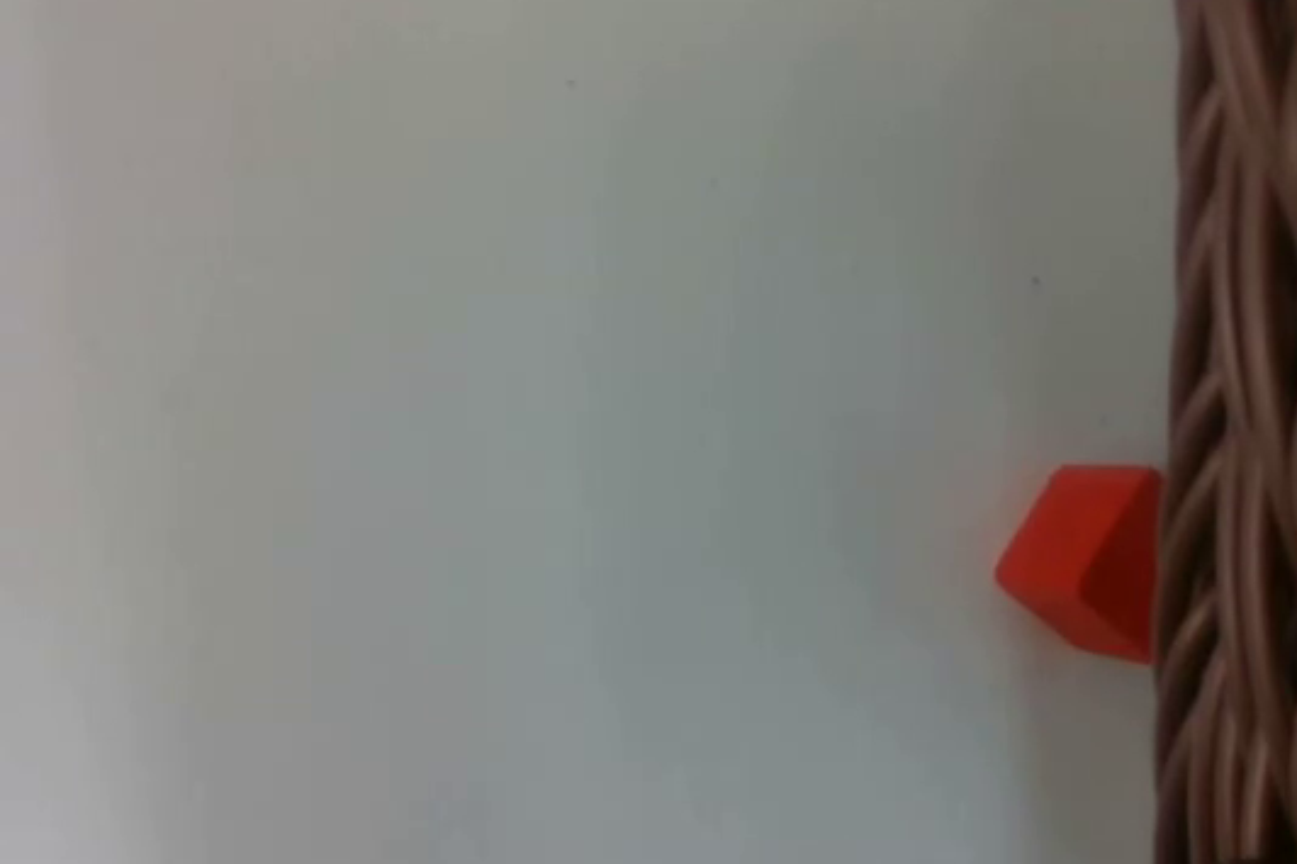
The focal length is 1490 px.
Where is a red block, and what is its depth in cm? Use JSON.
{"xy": [1086, 558], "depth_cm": 29.6}
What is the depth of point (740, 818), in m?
0.296
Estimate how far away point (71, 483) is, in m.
0.247
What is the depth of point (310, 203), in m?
0.260
